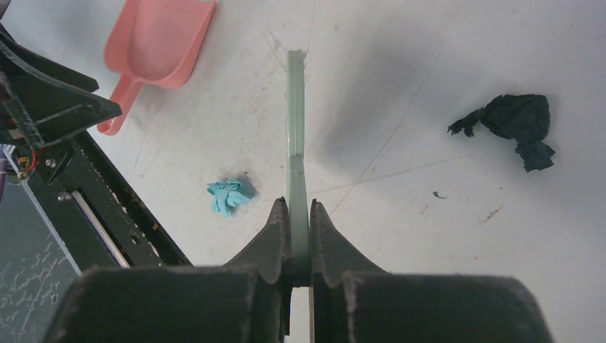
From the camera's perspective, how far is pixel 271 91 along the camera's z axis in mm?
352

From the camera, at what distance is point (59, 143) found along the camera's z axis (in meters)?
0.462

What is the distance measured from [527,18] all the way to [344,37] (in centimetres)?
16.4

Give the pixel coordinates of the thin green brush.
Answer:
(296, 128)

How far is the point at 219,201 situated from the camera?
0.346m

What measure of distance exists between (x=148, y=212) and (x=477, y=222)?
1.282 feet

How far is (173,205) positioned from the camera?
15.41 inches

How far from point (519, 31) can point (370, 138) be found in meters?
0.159

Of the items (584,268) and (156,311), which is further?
(584,268)

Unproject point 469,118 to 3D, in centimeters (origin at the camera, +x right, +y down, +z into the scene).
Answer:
(14.6, -4.7, 27.4)

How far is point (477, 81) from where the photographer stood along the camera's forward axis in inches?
11.00

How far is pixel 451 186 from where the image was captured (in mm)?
282

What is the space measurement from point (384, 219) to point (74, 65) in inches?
20.27

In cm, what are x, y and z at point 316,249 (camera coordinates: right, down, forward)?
(0.3, 2.2, 8.7)

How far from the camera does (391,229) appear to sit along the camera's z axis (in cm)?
29.8

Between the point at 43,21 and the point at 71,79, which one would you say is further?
the point at 43,21

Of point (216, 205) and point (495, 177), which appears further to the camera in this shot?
point (216, 205)

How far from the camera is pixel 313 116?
0.333 m
